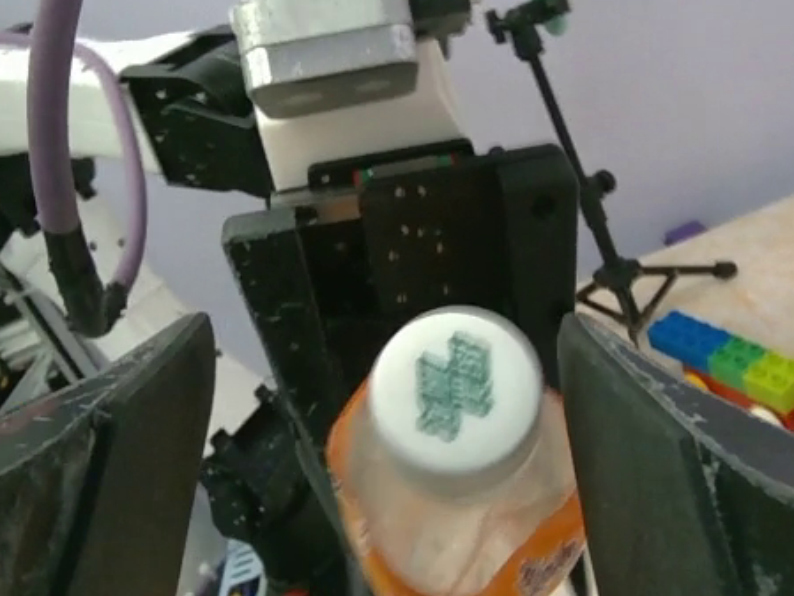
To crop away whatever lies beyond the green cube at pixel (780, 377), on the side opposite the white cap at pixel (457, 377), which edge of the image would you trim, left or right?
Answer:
right
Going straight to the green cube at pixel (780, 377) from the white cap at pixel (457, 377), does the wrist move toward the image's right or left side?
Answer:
right
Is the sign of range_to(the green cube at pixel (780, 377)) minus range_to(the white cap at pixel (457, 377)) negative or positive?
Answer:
positive
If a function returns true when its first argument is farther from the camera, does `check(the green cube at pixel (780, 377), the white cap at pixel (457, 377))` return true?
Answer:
yes
